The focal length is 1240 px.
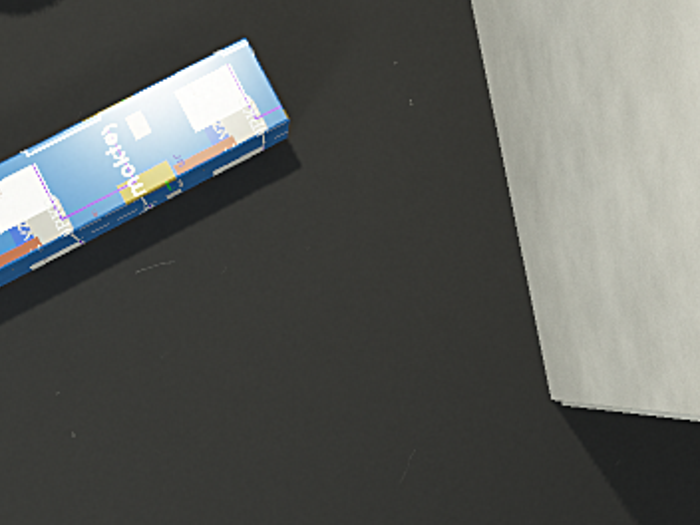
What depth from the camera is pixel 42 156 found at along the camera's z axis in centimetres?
54.2

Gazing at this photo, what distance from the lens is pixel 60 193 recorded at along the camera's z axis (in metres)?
0.54

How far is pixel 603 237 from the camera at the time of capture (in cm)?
46.6

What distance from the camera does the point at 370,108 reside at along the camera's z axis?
0.60 meters

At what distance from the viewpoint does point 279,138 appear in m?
0.58

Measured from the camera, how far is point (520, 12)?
52.5 centimetres

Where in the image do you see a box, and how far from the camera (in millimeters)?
(72, 185), 541 millimeters
